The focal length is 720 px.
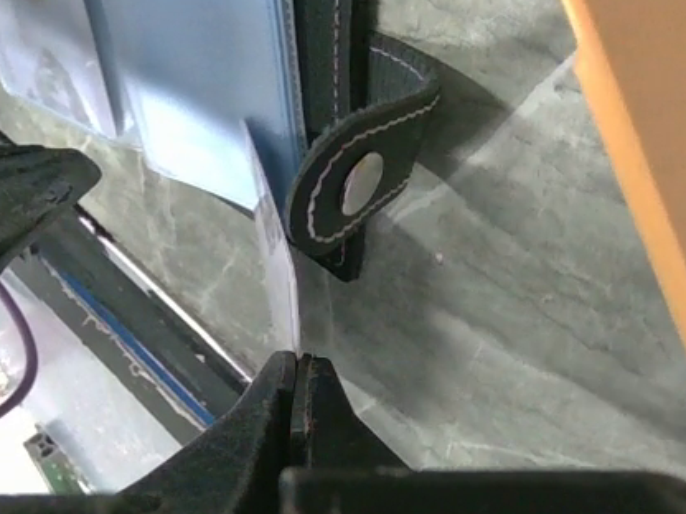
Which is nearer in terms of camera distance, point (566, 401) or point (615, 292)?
point (615, 292)

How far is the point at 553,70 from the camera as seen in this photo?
108 millimetres

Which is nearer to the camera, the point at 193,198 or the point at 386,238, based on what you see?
the point at 386,238

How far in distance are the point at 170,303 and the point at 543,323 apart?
0.175 metres

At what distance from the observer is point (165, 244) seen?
25.0 centimetres

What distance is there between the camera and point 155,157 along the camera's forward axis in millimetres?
196

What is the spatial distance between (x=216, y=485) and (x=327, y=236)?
0.042 metres

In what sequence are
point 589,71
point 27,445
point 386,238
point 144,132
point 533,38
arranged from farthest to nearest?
point 27,445, point 144,132, point 386,238, point 533,38, point 589,71

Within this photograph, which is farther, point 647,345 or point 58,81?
point 58,81

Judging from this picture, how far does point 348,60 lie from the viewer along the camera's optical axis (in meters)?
0.129

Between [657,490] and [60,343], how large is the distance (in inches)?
17.92

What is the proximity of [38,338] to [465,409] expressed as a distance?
40.1 cm

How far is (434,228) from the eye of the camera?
145mm

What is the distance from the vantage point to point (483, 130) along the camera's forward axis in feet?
0.405

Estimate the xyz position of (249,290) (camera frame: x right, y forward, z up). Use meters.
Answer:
(-0.029, 0.221, -0.010)

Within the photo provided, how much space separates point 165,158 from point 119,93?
0.021 meters

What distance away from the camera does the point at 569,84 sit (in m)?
0.107

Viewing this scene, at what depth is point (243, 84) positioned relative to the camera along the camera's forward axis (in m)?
0.150

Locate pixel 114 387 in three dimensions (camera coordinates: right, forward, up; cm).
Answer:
(-13.0, 40.1, -7.4)

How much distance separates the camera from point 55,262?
1.148ft

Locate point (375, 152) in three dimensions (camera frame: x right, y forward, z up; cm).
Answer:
(0.5, 10.4, 1.5)

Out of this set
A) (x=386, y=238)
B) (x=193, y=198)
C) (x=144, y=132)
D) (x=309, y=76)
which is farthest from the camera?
(x=193, y=198)

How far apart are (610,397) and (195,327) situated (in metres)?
0.172
